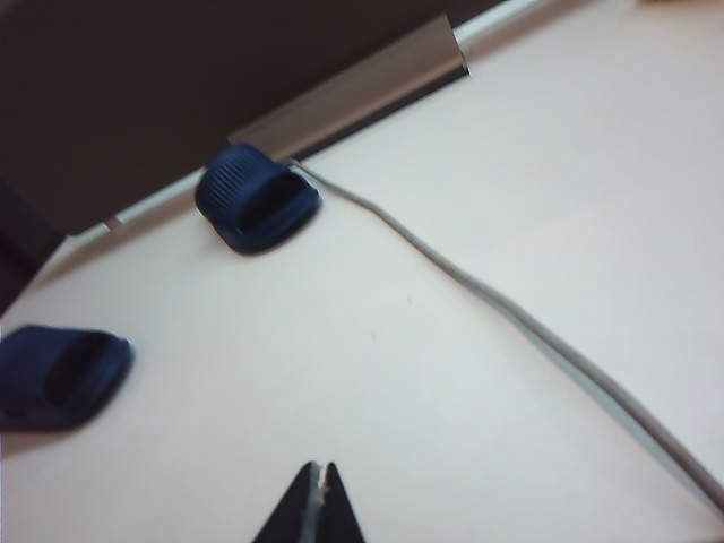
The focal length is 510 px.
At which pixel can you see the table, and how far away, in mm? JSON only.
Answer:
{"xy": [475, 341], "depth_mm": 325}

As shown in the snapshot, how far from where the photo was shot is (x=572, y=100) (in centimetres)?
47.6

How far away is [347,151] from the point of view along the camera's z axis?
668 millimetres

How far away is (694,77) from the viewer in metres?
0.41

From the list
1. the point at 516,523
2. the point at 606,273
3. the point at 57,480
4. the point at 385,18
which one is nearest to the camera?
the point at 516,523

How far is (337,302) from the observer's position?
0.43 metres

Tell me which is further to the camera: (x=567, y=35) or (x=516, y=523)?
(x=567, y=35)

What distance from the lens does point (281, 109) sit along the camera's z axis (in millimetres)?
798

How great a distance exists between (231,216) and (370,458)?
369 mm

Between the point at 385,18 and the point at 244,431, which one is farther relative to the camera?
the point at 385,18

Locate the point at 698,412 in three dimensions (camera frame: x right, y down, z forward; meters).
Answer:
(0.147, 0.063, 0.229)

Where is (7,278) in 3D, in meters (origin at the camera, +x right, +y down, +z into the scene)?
(-2.314, 0.058, 3.306)

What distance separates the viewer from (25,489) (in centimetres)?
46.7

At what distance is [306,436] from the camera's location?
0.34m

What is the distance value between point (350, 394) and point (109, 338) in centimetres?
32.6

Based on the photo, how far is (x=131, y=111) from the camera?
32.48 inches

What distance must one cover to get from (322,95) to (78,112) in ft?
1.30

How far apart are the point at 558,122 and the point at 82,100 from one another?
726mm
